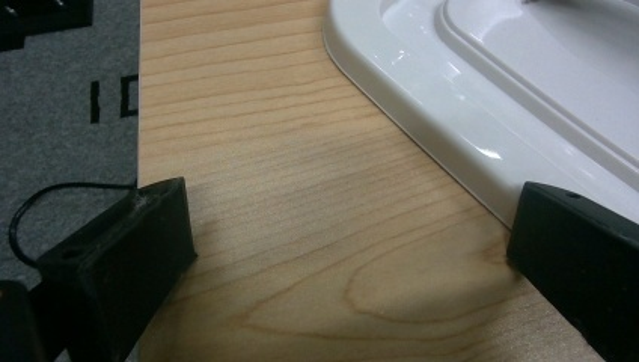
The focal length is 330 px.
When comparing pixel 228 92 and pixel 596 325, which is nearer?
pixel 596 325

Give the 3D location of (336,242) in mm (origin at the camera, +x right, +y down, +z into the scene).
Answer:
(5, 19, 100)

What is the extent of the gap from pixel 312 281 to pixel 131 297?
0.048m

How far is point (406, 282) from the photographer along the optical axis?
0.095m

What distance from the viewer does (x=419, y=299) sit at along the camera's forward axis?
0.093 metres

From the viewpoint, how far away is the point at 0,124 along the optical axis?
86.0cm

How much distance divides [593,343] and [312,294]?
6.3 centimetres

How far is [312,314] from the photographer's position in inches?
3.60

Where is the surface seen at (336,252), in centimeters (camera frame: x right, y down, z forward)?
(0.5, 2.1, 9.9)

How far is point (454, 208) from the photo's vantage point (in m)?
0.105

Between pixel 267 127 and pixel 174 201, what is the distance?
5.0 cm

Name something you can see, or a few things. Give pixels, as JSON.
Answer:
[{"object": "lid", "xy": [483, 97]}]

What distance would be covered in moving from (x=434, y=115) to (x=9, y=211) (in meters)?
1.005

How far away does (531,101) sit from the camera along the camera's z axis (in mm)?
120

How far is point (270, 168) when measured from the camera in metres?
0.111

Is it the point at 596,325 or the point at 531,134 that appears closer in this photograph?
the point at 596,325

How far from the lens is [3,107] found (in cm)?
88.5

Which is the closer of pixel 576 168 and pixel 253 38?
pixel 576 168
